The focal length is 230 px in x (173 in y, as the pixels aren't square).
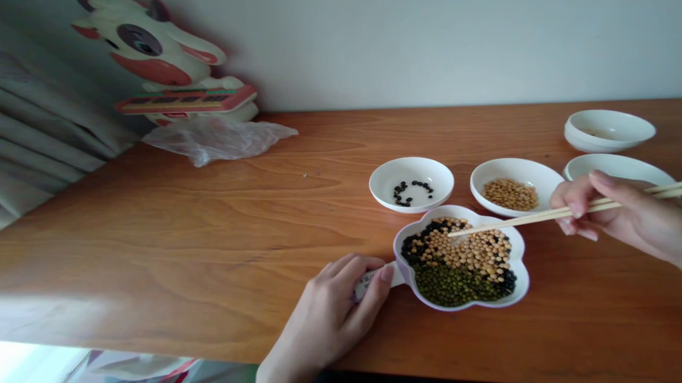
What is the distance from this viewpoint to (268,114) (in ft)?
2.100

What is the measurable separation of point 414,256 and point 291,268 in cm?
15.7

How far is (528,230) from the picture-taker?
0.833 ft

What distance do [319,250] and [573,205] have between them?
292mm

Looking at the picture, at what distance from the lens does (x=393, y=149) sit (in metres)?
0.429

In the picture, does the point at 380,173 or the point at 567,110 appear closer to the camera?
the point at 380,173

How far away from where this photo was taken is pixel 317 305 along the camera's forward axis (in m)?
0.227

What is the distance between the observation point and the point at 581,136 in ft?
0.915

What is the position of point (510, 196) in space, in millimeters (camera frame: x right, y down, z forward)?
(237, 13, 275)

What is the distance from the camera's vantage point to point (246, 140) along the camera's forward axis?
52.0 cm

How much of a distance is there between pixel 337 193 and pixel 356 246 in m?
0.121

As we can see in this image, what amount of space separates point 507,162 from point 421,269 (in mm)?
215

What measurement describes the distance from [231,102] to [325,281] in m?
0.510

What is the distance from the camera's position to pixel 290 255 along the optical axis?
0.336 meters

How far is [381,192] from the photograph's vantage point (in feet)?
1.100

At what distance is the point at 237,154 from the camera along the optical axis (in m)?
0.530

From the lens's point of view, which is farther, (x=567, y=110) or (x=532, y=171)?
(x=567, y=110)

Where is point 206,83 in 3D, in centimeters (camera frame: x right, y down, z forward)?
(-29.6, -32.8, 58.0)

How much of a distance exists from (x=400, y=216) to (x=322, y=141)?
0.933 ft

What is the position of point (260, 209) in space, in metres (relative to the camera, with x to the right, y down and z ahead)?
(-0.122, 0.035, 0.412)
